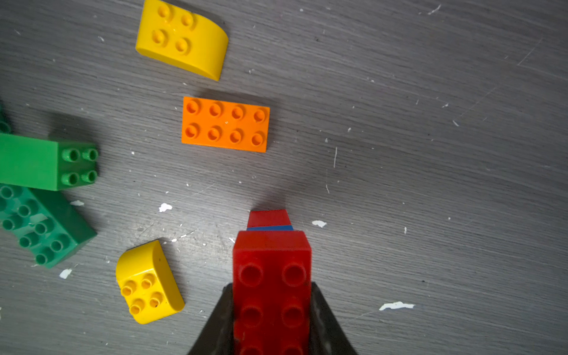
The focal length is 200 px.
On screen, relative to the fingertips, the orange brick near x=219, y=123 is higher.
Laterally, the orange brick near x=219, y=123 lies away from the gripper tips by 1.6 inches left.
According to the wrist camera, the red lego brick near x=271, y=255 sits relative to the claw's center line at 1.3 inches up.
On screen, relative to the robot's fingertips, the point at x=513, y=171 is higher.
